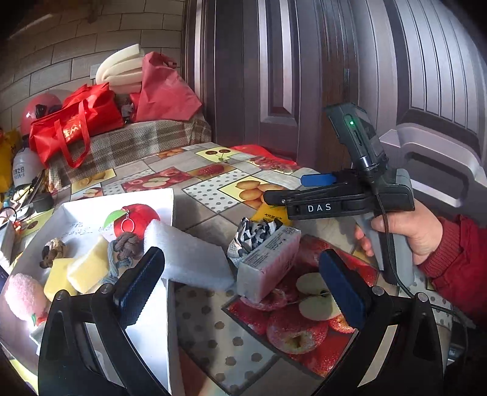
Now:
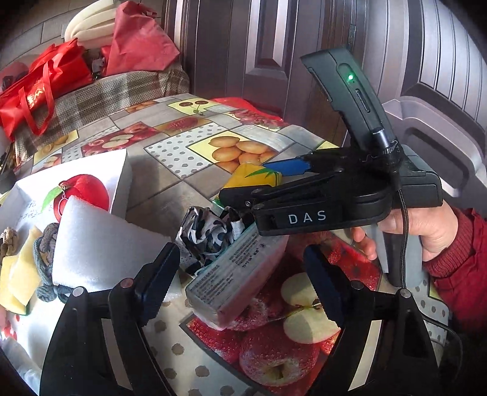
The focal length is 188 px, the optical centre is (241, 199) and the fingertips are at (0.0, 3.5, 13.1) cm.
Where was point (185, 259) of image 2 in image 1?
[234, 259]
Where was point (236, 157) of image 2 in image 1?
[258, 197]
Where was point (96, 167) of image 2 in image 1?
[146, 201]
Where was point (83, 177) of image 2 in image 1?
[141, 205]
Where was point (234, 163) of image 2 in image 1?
[258, 202]
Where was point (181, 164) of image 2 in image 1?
[215, 202]
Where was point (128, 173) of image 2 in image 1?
[175, 207]
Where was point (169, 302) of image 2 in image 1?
[213, 293]
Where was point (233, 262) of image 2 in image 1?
[267, 248]
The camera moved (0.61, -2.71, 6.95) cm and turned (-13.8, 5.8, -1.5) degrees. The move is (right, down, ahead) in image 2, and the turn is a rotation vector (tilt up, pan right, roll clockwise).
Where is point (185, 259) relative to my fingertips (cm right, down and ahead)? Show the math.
Same point in image 1: (234, 259)
Lens distortion: small
Without the rotation = (234, 259) rotated by (13.8, -5.8, 1.5) degrees = (215, 212)
Parallax in y = 212 - 259 = -47 px
Pixels from centre = 212 - 199 = 13 px
Depth = (focal length * move down - pixels from centre * move ahead) / parallax = (188 * (-2.71) - 13 * 6.95) / (-47) = (-509.48 - 90.35) / (-47) = -599.83 / (-47) = 12.8 cm
Right of the camera ≈ -4.0 cm
Down from the camera ≈ 4.3 cm
From the fingertips = (right, down, depth) - fingertips = (-4.0, 4.3, 12.8) - (0.0, 3.5, 13.1) = (-4.0, 0.8, -0.3) cm
Between the fingers? maybe
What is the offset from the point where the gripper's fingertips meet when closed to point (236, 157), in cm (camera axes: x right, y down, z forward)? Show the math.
Same point in image 1: (258, 197)
Lens distortion: small
Without the rotation = (258, 197) rotated by (13.8, -5.8, 1.5) degrees = (240, 151)
Parallax in y = 151 - 157 = -6 px, too small to triangulate
Estimated depth ≈ 28.3 cm
Right of the camera = (x - centre x) * depth / focal length = (236 - 241) * 28.3 / 188 = -0.8 cm
Down from the camera = (y - centre y) * depth / focal length = (157 - 199) * 28.3 / 188 = -6.3 cm
From the fingertips = (right, down, depth) - fingertips = (-0.8, -6.3, 28.3) - (0.0, 3.5, 13.1) = (-0.8, -9.8, 15.2) cm
Between the fingers? no
